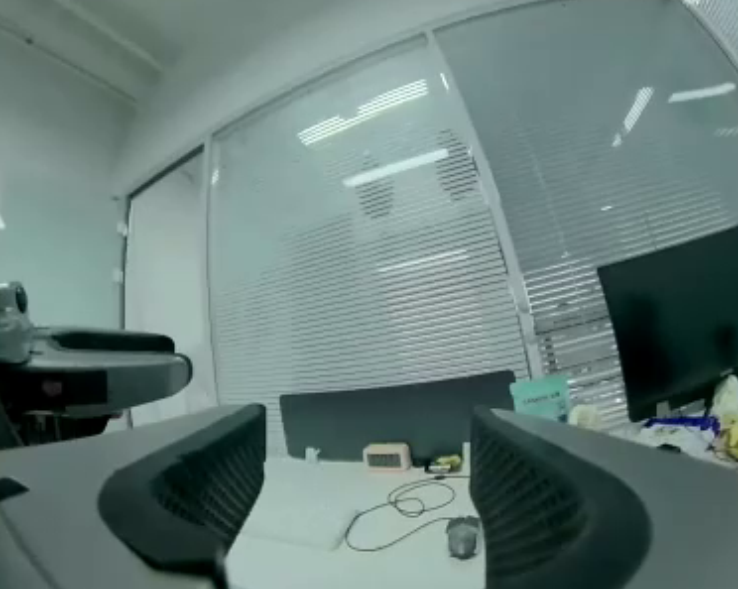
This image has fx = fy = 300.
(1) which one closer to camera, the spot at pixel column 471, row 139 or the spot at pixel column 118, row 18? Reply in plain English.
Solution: Looks like the spot at pixel column 471, row 139.
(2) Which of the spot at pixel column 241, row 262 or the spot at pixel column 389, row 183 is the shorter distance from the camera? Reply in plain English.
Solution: It's the spot at pixel column 389, row 183.
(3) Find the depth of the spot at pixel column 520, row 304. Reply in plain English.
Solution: 87.1 cm, roughly.
